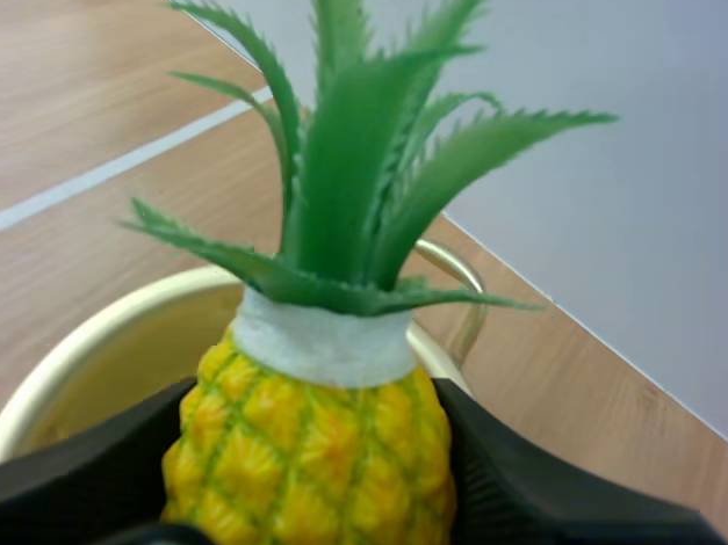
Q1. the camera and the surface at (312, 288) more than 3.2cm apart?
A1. Yes

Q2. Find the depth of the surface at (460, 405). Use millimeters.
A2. 96mm

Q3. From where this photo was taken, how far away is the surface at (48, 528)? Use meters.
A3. 0.065m

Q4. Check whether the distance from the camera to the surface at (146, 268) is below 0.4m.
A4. Yes

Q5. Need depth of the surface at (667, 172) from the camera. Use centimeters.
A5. 19.6cm

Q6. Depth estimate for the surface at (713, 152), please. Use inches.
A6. 7.1in

